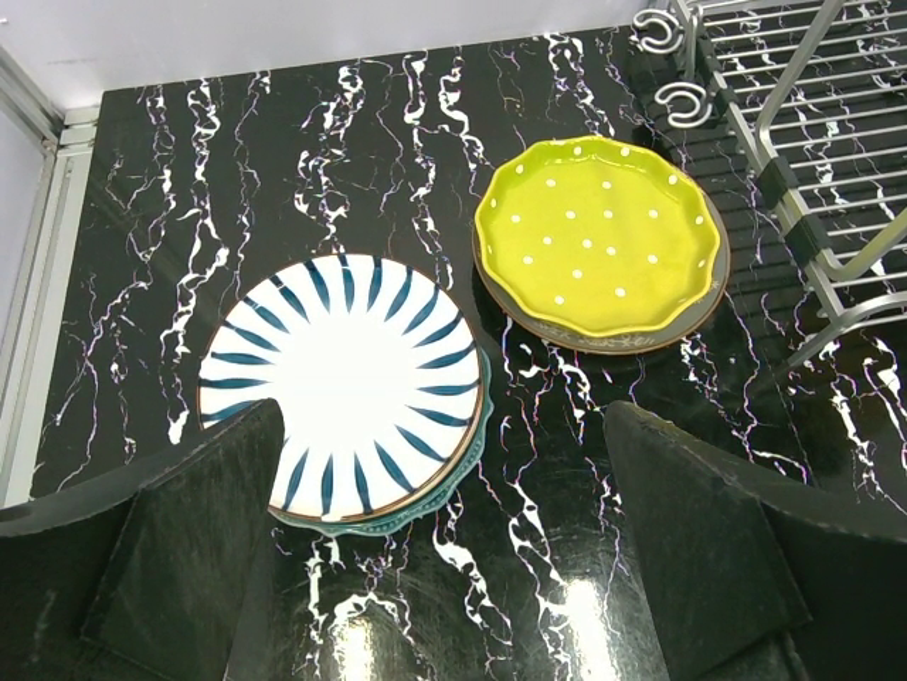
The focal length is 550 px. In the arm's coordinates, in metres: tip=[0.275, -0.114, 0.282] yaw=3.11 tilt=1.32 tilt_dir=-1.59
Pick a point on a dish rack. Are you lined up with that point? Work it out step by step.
Dish rack: pixel (811, 53)
Where the gripper would land if lowered vertically: (463, 541)
Offset right in the image ≈ 0.244 m
Offset up in the image ≈ 0.306 m
Image right, in the arm's axes = (cos(yaw), sin(yaw)) = (cos(3.11), sin(3.11)) = (-1.000, 0.032)
Image up, in the arm's axes = (-sin(yaw), cos(yaw)) = (-0.032, -1.000)
Move = offset right × image right + offset up × image up = 0.244 × (-1.000, 0.032) + 0.306 × (-0.032, -1.000) = (-0.254, -0.298) m
New position = tip + move = (0.275, -0.114) + (-0.254, -0.298) = (0.021, -0.412) m
Length of the move = √((-0.254)² + (-0.298)²) = 0.392 m
Lined up (within 0.02 m)? 0.392 ≥ 0.02, so no
